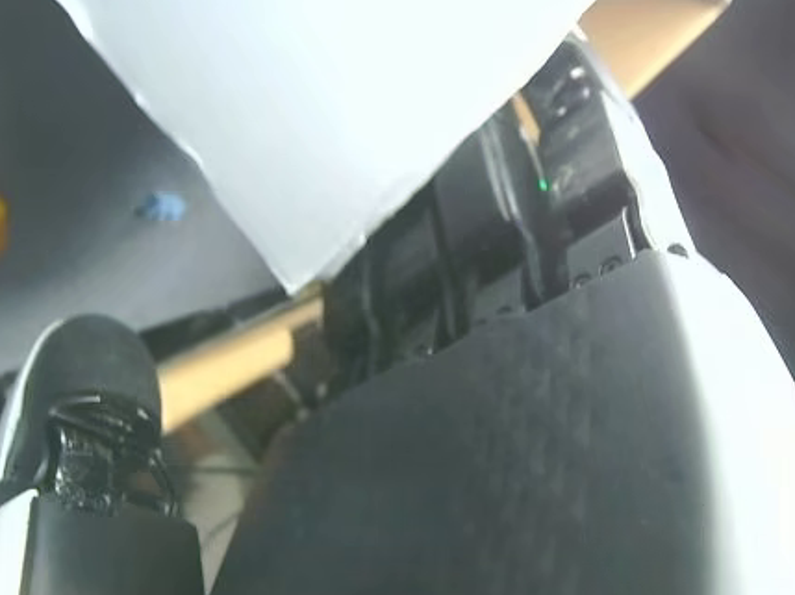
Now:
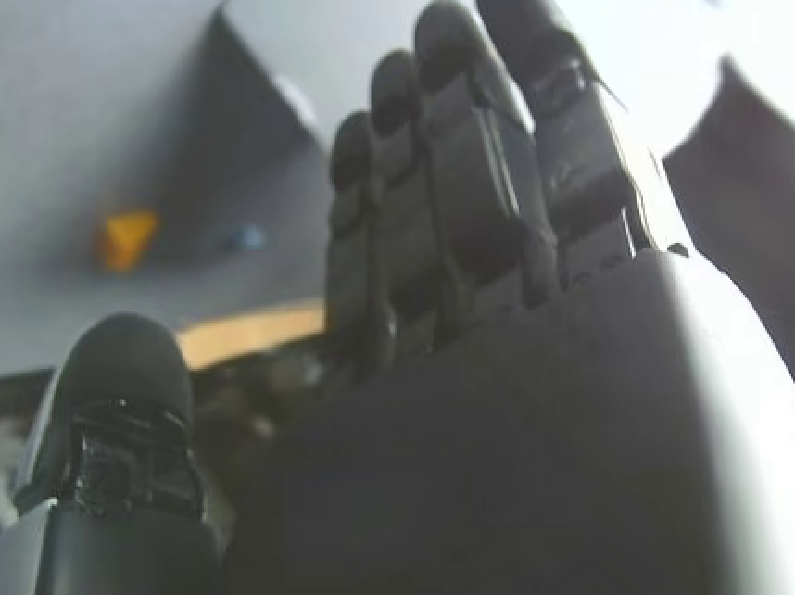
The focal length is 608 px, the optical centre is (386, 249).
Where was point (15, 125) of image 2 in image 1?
out of view
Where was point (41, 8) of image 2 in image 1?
out of view
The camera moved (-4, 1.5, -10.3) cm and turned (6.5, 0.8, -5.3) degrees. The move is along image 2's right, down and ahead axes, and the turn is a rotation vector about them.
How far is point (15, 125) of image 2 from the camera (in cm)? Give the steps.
In image 1: out of view, so can't triangulate
Estimated depth ≈ 28.3 cm
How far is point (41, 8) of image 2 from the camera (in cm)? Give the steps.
In image 1: out of view, so can't triangulate
Estimated depth ≈ 24.4 cm
